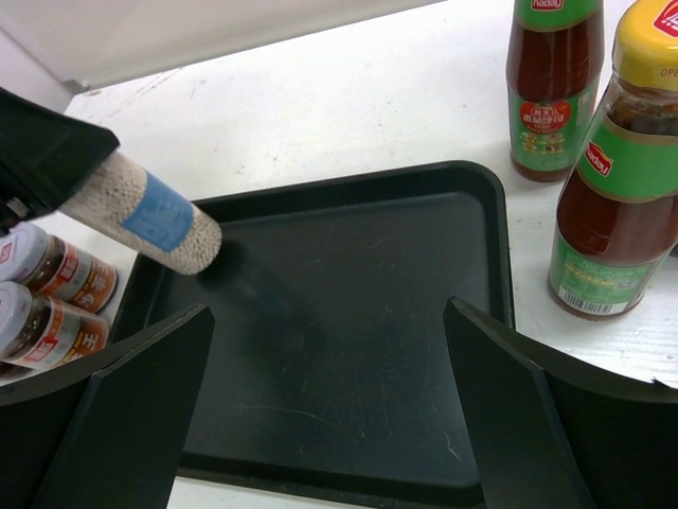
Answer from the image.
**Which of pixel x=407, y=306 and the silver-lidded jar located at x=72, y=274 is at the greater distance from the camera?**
silver-lidded jar located at x=72, y=274

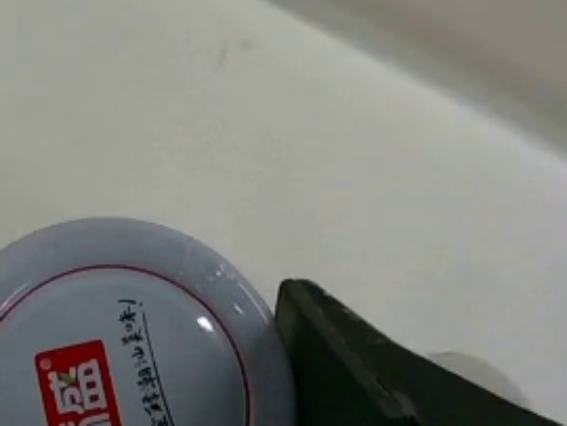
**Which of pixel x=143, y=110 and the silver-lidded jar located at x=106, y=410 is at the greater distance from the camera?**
pixel x=143, y=110

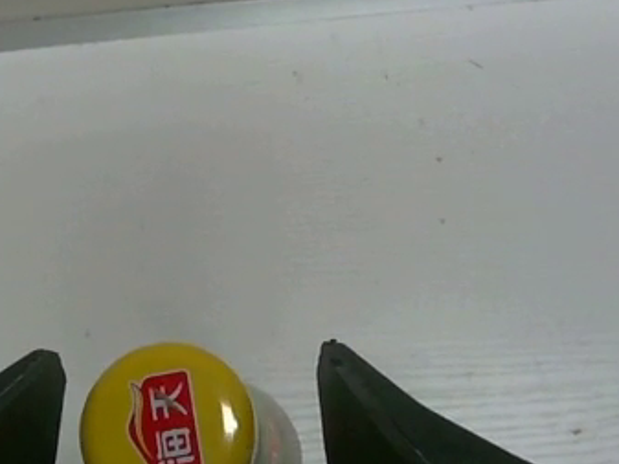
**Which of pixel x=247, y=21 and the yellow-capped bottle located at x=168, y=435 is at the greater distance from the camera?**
pixel x=247, y=21

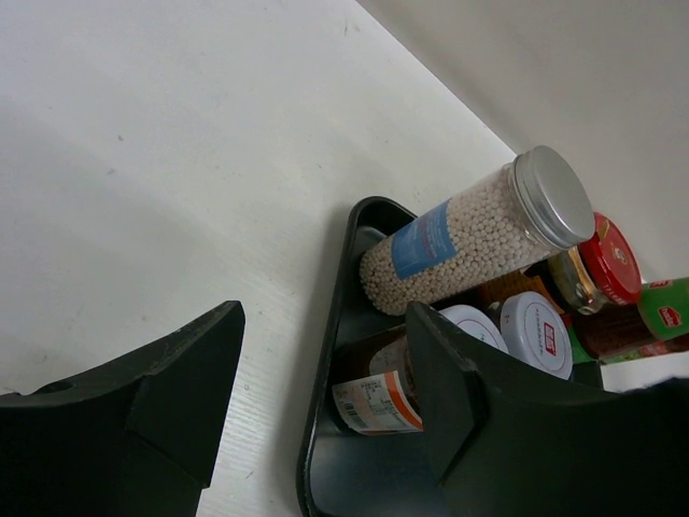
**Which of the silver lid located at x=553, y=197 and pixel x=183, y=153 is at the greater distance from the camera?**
pixel x=183, y=153

